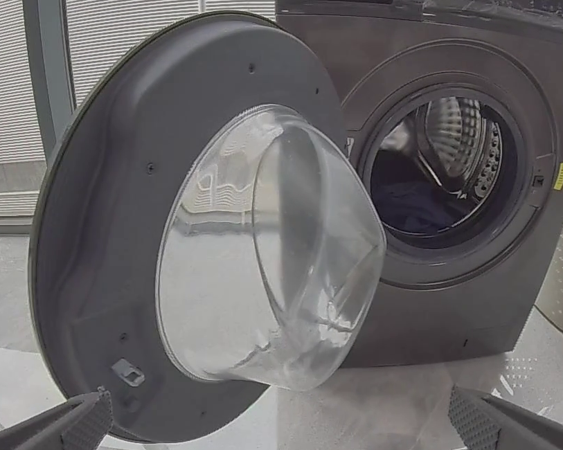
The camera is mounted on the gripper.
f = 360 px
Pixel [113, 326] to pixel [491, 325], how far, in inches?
About 31.6 inches.

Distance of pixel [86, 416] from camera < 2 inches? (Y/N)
N.

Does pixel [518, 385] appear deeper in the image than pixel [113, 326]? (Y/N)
Y.

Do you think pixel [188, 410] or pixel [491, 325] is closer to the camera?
Pixel [188, 410].

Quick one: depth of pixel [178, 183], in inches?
About 9.7 inches.

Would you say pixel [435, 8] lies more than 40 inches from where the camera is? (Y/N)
N.

